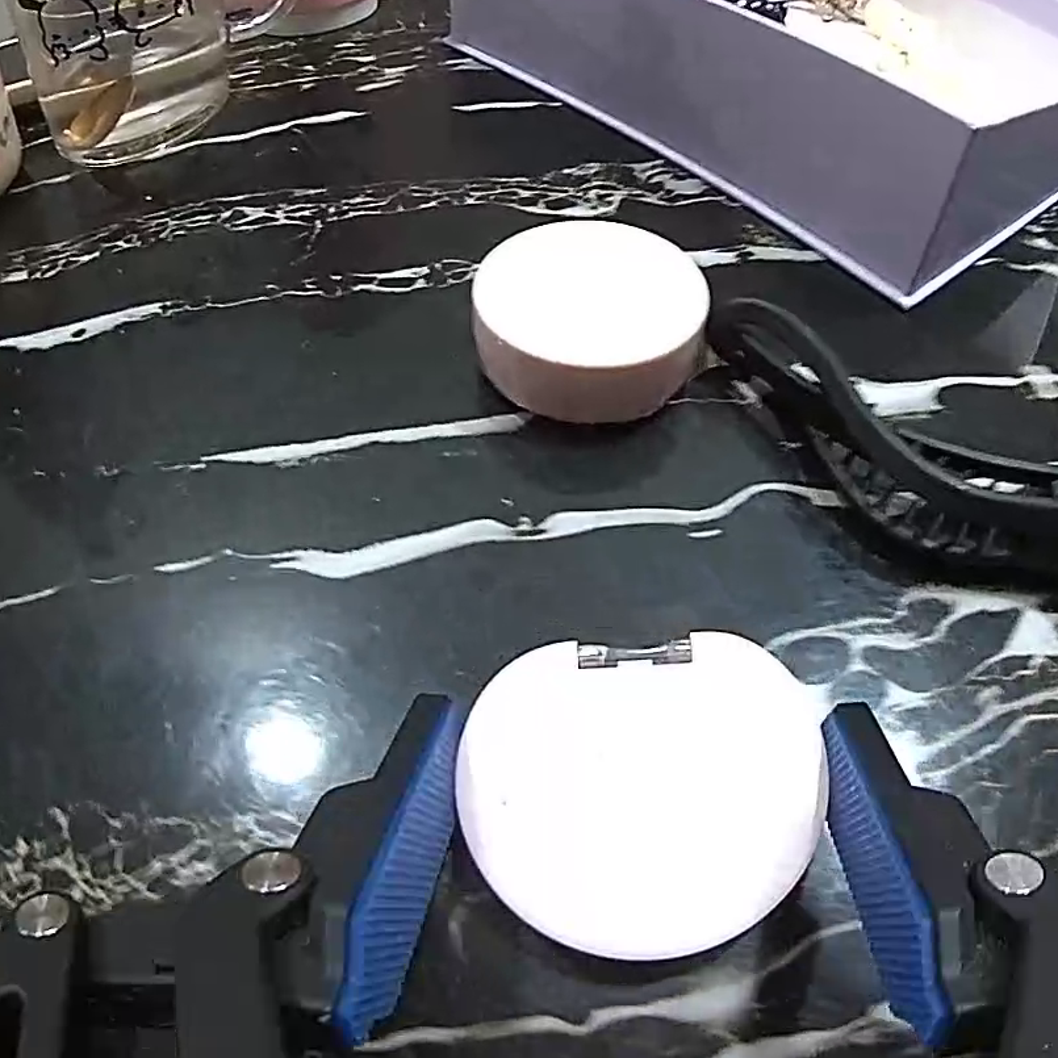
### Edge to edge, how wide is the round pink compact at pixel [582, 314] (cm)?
I'd estimate 4.8 cm.

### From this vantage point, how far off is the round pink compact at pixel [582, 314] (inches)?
Its depth is about 6.4 in.

